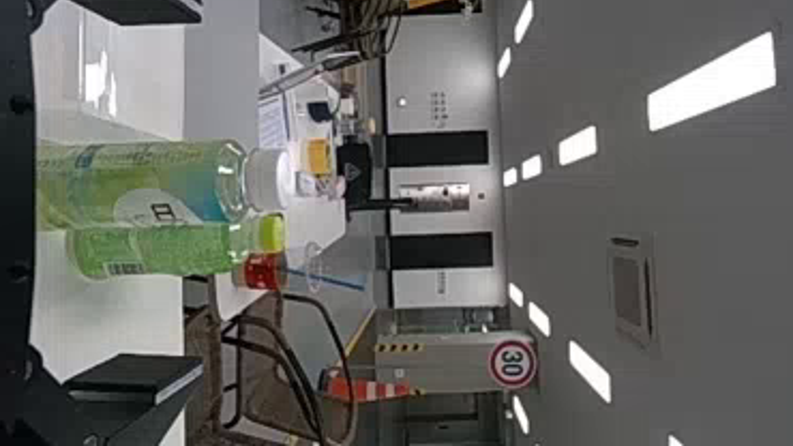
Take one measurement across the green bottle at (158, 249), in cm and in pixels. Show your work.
Real span ≈ 15.6 cm
Edge pixels: (70, 256), (283, 241)
Span in the image = √((283 − 70)² + (256 − 241)²) = 214 px
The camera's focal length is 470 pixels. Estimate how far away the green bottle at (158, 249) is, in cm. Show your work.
Depth = focal length × real span / span in the image = 470 × 15.6 / 214 = 34.3 cm
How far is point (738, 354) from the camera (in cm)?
256.0
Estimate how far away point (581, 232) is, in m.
5.000
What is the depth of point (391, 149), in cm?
941.8
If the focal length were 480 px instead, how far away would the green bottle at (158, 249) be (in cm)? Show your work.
Depth = focal length × real span / span in the image = 480 × 15.6 / 214 = 35.0 cm
